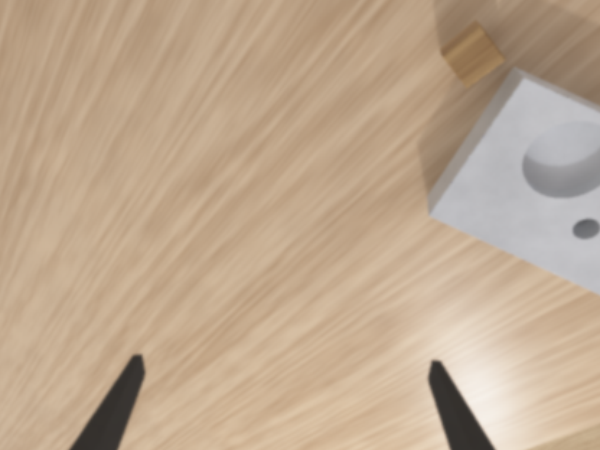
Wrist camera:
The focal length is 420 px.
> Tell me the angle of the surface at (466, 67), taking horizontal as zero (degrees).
approx. 0 degrees
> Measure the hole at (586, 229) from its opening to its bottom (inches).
approx. 0.7 inches
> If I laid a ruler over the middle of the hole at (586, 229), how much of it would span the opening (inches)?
approx. 0.7 inches
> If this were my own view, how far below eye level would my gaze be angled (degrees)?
approx. 55 degrees
